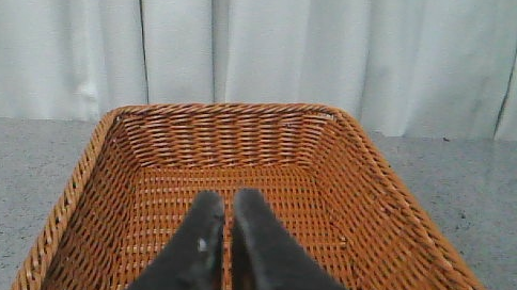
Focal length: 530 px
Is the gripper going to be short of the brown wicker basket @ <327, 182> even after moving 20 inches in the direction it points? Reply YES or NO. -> NO
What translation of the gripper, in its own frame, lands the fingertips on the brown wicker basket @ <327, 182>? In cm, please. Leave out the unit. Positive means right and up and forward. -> [9.5, -16.3, 32.3]
